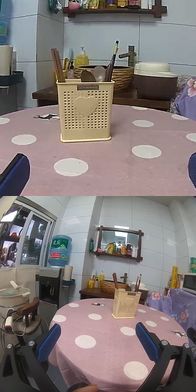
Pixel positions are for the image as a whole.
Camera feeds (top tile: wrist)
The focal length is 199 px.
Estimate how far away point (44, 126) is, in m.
0.60
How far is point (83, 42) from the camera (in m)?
1.49
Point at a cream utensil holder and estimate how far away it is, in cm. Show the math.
Location: (86, 110)
Edges: (59, 110), (110, 109)
Size in the image = √((110 − 59)² + (110 − 109)²) = 51 px
True size ≈ 13.0 cm
Depth = focal length × true size ÷ size in the image = 199 × 13.0 ÷ 51 = 50.7 cm
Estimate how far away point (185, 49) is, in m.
1.36
